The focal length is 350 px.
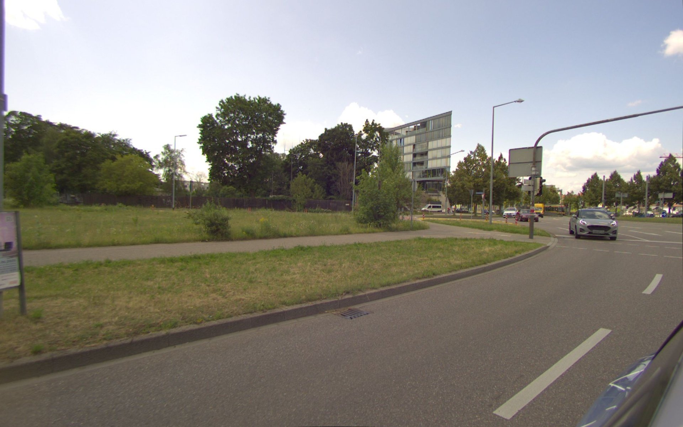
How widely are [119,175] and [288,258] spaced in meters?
60.7

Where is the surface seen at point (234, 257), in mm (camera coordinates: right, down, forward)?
(-2654, 1189, 9185)

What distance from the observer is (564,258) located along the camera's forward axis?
10902 mm

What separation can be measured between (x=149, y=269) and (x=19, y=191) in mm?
36393

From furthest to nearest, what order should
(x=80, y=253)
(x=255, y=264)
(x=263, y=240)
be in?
(x=263, y=240) → (x=80, y=253) → (x=255, y=264)

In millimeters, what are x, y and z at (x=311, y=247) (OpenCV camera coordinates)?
(-781, 1135, 10826)

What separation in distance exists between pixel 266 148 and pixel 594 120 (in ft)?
177

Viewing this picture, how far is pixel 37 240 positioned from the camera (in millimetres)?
9526

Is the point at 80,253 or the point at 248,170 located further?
the point at 248,170

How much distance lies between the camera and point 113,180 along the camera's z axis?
56.1 metres

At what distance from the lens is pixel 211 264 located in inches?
313

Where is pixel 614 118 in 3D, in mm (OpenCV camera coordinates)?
(12546, -3954, 15941)

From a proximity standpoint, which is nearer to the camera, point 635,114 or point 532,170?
point 635,114

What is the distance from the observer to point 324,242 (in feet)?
42.2

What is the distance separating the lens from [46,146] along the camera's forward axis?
57859 millimetres

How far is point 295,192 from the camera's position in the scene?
59.7 m

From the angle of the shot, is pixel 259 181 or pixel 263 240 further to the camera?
pixel 259 181

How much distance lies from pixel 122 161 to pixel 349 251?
2311 inches

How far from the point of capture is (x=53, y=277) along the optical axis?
630 centimetres

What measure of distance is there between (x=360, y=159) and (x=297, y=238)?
4608 cm

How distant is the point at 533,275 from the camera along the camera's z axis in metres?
8.14

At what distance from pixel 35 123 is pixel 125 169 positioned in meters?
19.7

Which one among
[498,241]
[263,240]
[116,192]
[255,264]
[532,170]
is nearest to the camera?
[255,264]
